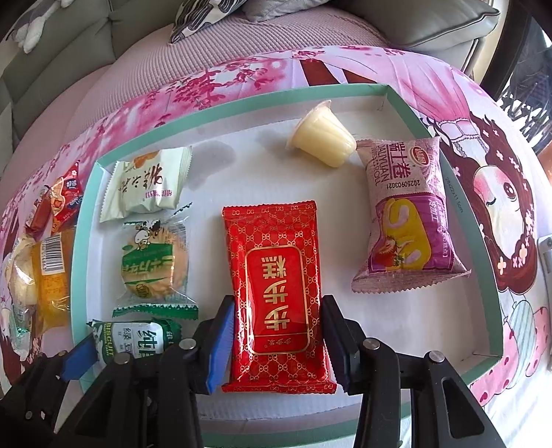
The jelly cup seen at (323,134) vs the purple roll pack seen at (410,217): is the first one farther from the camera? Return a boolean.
true
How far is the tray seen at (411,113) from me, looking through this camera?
I'd estimate 145 mm.
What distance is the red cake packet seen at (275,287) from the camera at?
Roughly 118 mm from the viewpoint.
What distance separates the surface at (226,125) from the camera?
Looks like 182 mm.
